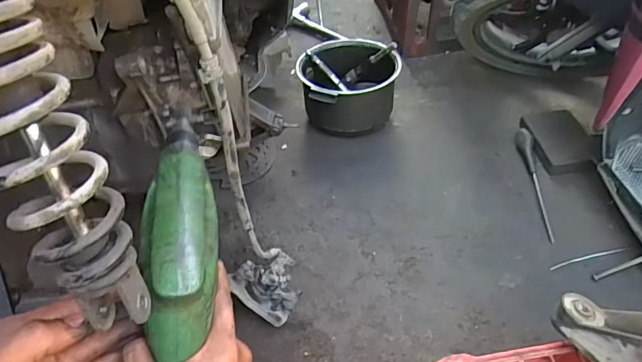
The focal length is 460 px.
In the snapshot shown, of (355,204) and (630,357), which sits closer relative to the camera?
(630,357)

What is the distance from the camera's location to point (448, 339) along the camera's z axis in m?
0.765

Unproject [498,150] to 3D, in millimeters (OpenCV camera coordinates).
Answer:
(401, -70, 1046)

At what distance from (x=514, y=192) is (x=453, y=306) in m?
0.308

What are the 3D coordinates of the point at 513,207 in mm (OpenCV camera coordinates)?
(390, 55, 940)

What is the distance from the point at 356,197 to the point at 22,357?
770 mm

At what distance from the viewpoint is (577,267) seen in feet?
2.797

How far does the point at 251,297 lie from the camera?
758 mm

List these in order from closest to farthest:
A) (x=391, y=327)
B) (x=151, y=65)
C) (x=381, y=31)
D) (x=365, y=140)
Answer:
1. (x=151, y=65)
2. (x=391, y=327)
3. (x=365, y=140)
4. (x=381, y=31)

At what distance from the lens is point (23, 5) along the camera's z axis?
8.09 inches

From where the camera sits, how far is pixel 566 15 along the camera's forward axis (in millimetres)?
1027

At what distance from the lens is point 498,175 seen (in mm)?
999

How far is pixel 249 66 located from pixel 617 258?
766 mm

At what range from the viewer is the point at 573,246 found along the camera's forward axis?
890 millimetres

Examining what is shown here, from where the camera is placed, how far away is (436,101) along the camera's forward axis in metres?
1.201

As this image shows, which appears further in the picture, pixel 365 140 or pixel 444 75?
pixel 444 75

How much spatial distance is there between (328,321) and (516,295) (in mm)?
335

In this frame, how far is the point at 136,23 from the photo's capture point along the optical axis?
0.553 meters

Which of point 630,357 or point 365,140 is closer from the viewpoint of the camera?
point 630,357

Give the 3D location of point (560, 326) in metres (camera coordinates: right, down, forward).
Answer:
(0.248, 0.150, 0.479)

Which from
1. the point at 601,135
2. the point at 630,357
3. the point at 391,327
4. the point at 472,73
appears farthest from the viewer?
the point at 472,73

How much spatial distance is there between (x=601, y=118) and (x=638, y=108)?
0.190ft

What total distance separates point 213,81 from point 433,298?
1.813 feet
